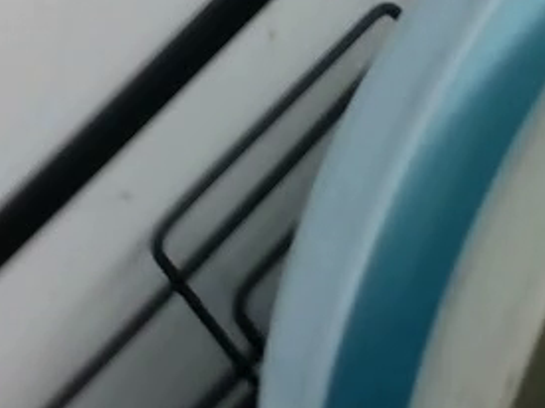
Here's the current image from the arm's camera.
[request] How far apart are point 189,10 and point 139,173 in real space, point to point?
[reply] 4.1 centimetres
[request] In this image, is point 442,155 over 10 centimetres away from the camera?
[reply] yes
[request] What is the true 3D distance from point 442,155 to point 18,115?
[reply] 14.2 centimetres
[request] What's the depth to point 18,115?
[reply] 26.8 centimetres
[request] Find the depth of point 331,349.
[reply] 15.3 centimetres
[request] Guess how far point 389,292 is from the lens.
[reply] 15.3 centimetres
[request] How far is it from point 389,292 over to point 331,349?
[reply] 1.0 centimetres
[request] Tell me how far into the scene point 189,10 sits, measured from the camera.
[reply] 28.4 centimetres
